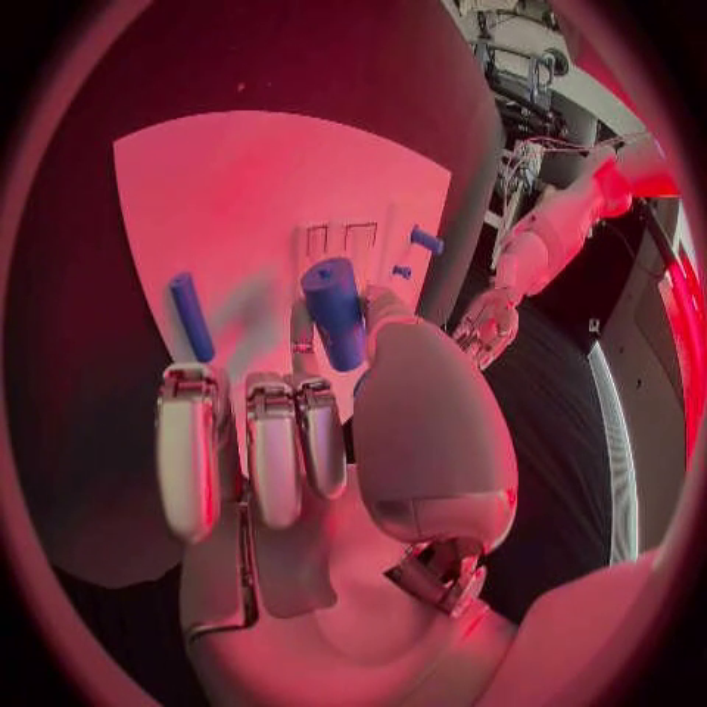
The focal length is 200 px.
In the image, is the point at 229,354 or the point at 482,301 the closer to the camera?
the point at 229,354

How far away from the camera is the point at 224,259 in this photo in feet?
0.36

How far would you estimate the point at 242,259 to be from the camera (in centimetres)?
12.0

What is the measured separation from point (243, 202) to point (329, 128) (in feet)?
0.26

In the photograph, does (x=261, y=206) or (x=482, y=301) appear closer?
(x=261, y=206)

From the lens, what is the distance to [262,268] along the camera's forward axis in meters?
0.14

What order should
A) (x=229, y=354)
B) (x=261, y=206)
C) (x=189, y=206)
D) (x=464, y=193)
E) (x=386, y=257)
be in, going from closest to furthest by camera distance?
(x=189, y=206) → (x=261, y=206) → (x=229, y=354) → (x=386, y=257) → (x=464, y=193)

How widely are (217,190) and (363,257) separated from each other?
134 mm

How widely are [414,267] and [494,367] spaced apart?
1.17m

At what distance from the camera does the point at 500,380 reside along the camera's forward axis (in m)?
1.02

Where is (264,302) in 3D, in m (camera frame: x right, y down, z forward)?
(-0.068, -0.032, 0.149)

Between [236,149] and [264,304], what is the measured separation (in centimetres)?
9.3

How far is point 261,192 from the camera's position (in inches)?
4.21

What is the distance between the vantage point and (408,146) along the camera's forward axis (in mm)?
172

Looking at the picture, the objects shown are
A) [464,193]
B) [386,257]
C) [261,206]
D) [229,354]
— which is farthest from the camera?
[464,193]

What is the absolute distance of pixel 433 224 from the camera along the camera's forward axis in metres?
0.28

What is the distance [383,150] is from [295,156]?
98 millimetres

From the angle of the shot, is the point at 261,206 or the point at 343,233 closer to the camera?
the point at 261,206

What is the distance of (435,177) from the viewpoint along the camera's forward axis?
9.07 inches

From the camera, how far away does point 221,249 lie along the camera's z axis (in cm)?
10.6

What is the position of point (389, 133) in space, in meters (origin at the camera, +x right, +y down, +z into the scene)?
(0.040, -0.173, 0.149)

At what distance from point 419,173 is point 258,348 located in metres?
0.25

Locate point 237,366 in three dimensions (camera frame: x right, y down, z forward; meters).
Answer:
(-0.096, 0.010, 0.155)
